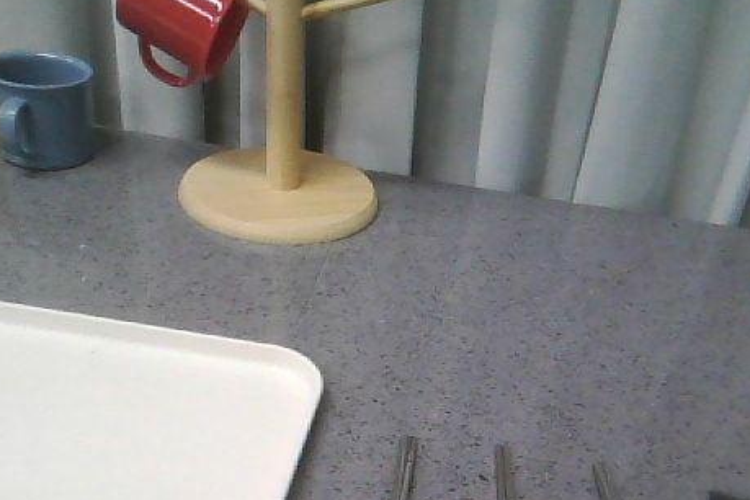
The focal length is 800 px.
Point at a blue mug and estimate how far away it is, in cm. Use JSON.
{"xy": [40, 90], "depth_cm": 57.4}
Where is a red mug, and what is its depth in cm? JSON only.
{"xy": [191, 22], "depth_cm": 52.0}
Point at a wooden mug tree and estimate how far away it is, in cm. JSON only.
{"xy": [286, 193], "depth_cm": 60.6}
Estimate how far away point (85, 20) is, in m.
0.660
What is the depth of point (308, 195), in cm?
60.8
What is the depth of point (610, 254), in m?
0.620
